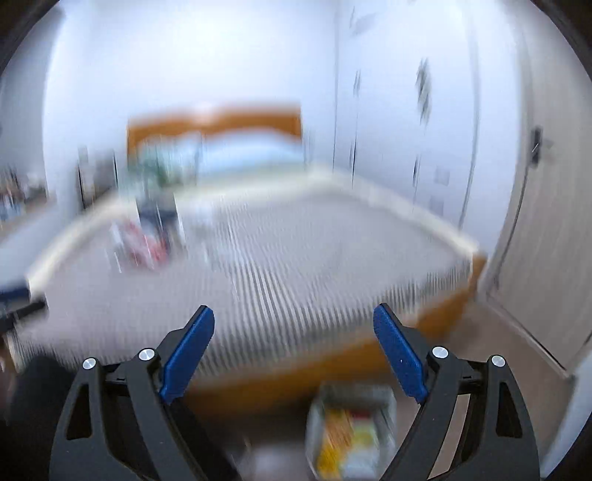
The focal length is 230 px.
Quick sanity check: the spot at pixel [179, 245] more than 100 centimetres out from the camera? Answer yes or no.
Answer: no
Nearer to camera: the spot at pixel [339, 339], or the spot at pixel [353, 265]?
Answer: the spot at pixel [339, 339]
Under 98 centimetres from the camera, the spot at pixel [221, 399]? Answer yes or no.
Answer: yes
